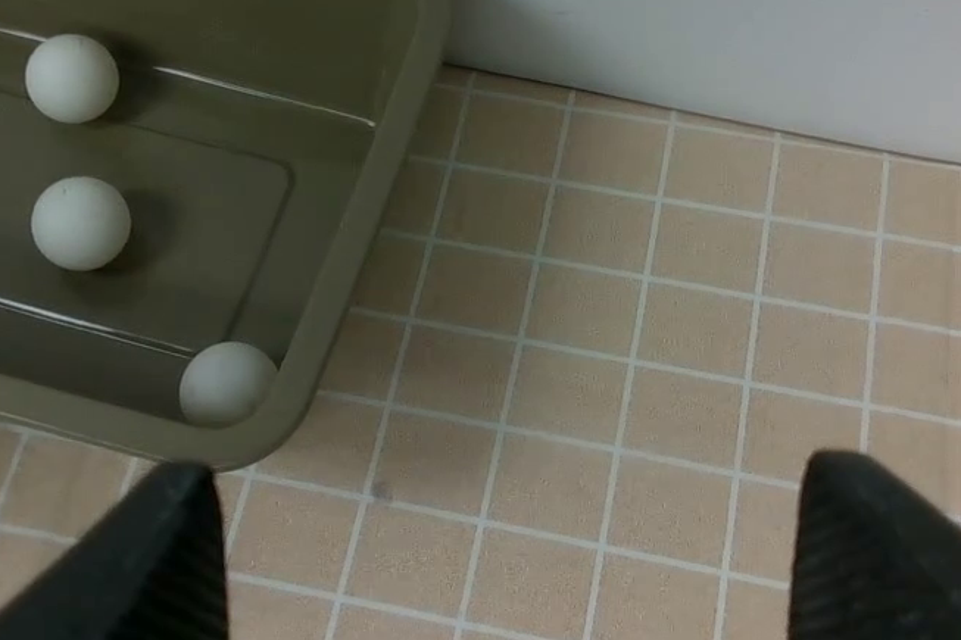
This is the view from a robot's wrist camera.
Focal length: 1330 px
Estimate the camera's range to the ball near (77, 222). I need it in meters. Around 0.555 m.
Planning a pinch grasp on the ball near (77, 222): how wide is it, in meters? Around 0.040 m.
